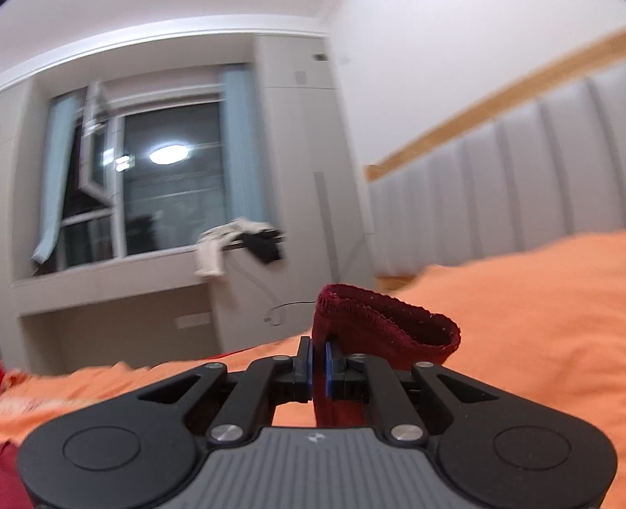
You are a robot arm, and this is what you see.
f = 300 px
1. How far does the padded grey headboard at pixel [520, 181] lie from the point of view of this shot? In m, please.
About 0.67 meters
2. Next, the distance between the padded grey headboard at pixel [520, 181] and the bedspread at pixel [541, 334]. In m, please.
About 0.65 meters
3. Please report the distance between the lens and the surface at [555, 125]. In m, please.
About 0.53 meters
